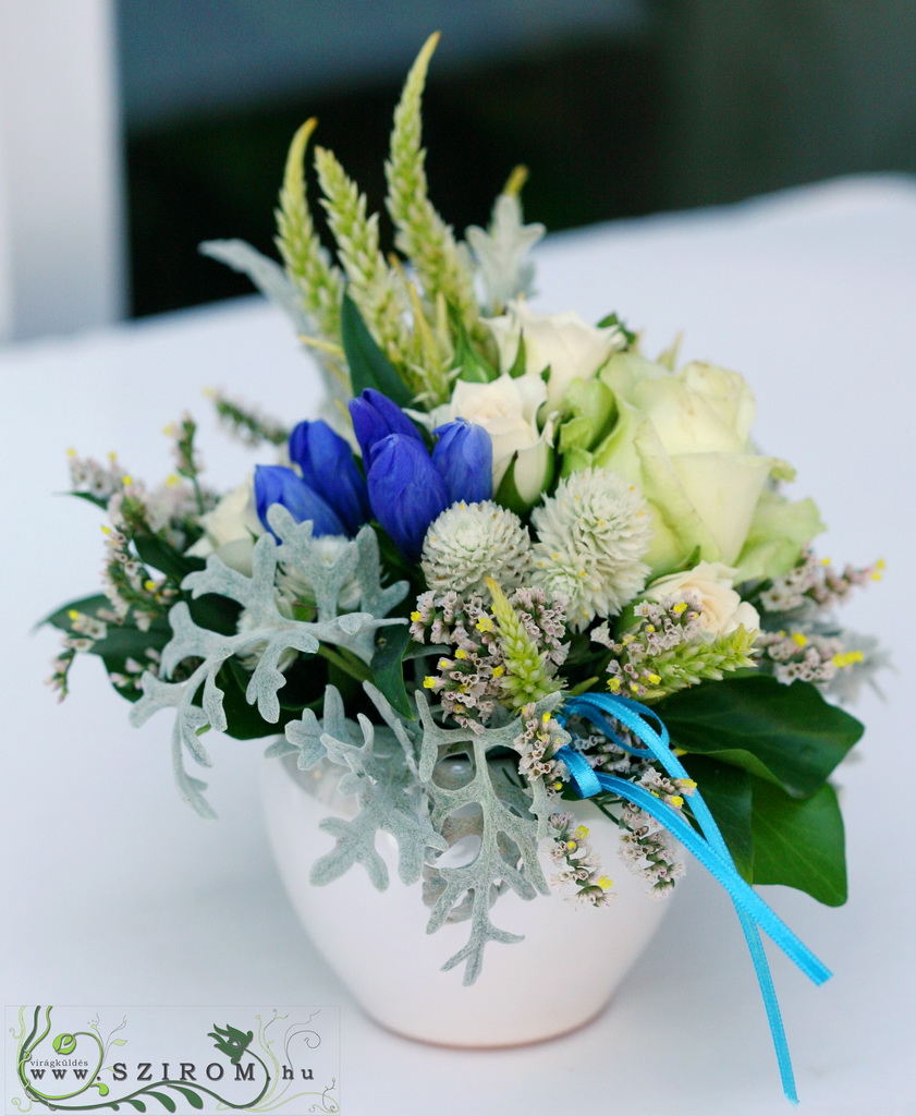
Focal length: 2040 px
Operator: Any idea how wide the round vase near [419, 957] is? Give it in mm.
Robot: The breadth of the round vase near [419, 957] is about 106 mm.
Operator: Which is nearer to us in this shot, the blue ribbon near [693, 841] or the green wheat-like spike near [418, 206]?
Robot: Measured from the camera, the closer of the blue ribbon near [693, 841] and the green wheat-like spike near [418, 206] is the blue ribbon.
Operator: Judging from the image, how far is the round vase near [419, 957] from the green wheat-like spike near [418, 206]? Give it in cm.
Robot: A straight line from the round vase near [419, 957] to the green wheat-like spike near [418, 206] would be 23.2 cm long.
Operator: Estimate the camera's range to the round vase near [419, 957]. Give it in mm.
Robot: From the lens, the round vase near [419, 957] is about 590 mm away.
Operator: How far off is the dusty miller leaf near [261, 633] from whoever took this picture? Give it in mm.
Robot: From the viewpoint of this photo, the dusty miller leaf near [261, 633] is 562 mm away.
